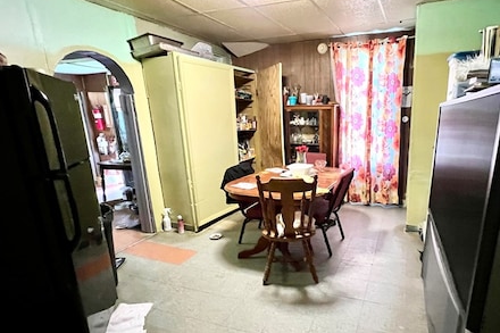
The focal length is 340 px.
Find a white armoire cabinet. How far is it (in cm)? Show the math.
Location: (192, 132)
Edges: (185, 55), (201, 227)
Apparent size = sqrt((201 - 185)^2 + (227 - 55)^2) = 173 px
Physical size ≈ 171.8 cm
Distance from the camera = focal length * physical size / apparent size = 340 * 171.8 / 173 = 337.6 cm
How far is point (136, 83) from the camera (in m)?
3.16
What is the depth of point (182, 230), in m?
3.43
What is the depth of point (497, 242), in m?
1.23
